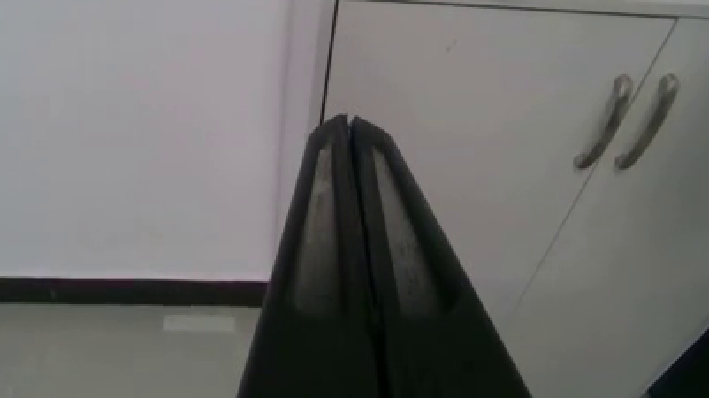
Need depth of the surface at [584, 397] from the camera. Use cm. About 87.0 cm.
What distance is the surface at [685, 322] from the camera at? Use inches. Estimated at 29.1 in.
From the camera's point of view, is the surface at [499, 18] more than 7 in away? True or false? true
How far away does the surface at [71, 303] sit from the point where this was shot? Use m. Maybe 0.991 m.
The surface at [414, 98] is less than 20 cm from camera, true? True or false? false
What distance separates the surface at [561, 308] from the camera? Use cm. Roughly 68.7 cm from the viewpoint.
